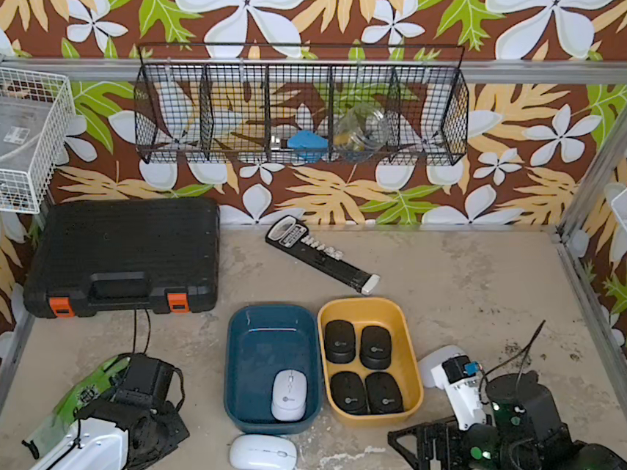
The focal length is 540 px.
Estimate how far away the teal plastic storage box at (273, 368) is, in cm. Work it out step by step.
Opposite edges: (273, 304), (273, 433)
True size ≈ 23.0 cm
Size in pixels = 433 − 304 = 129 px
Depth = focal length × true size ÷ size in pixels = 540 × 23.0 ÷ 129 = 96.3 cm
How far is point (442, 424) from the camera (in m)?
0.68
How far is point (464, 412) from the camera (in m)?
0.70
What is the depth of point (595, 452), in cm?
57.1
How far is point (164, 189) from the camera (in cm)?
118.5
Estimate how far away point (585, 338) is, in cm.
104.9
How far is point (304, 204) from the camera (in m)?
1.22
